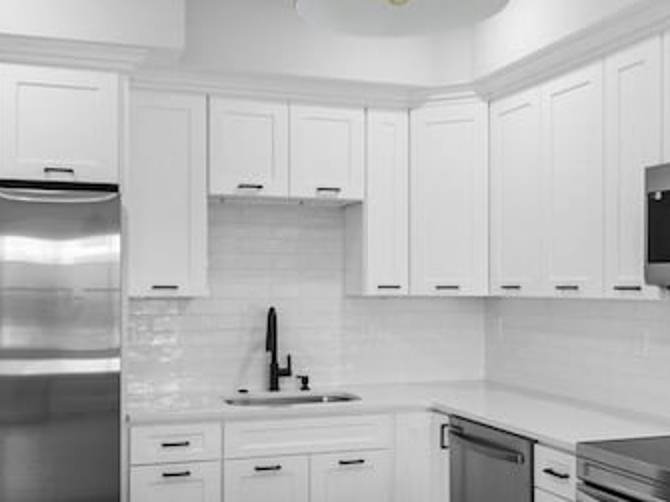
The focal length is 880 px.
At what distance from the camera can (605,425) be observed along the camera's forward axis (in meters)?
3.32

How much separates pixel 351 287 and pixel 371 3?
119 inches

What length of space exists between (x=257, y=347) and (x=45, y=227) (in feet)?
4.60

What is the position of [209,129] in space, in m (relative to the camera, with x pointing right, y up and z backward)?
(-0.57, 0.55, -4.02)

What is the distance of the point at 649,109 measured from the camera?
10.5ft

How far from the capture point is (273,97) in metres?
4.16

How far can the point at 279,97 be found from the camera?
417 centimetres

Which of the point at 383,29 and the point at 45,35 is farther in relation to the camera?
the point at 45,35

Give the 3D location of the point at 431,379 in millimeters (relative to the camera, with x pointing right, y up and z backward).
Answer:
(516, -689, -4682)

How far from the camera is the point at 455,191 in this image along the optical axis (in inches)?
169

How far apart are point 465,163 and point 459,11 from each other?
2.85 meters

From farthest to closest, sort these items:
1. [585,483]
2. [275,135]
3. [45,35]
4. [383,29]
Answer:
[275,135]
[45,35]
[585,483]
[383,29]

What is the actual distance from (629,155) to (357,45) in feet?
4.80

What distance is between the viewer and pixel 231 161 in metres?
4.05

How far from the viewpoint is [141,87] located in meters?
3.92

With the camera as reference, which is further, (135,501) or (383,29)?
(135,501)

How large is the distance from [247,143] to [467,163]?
1073 millimetres

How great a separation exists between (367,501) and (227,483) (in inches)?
25.4

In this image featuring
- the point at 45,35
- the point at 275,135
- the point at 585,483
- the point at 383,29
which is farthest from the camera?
the point at 275,135

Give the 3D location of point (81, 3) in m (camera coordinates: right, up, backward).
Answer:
(-1.01, 0.98, -3.54)

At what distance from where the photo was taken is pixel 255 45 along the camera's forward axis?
409 cm

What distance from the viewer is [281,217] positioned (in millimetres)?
4454

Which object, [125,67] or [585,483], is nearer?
[585,483]
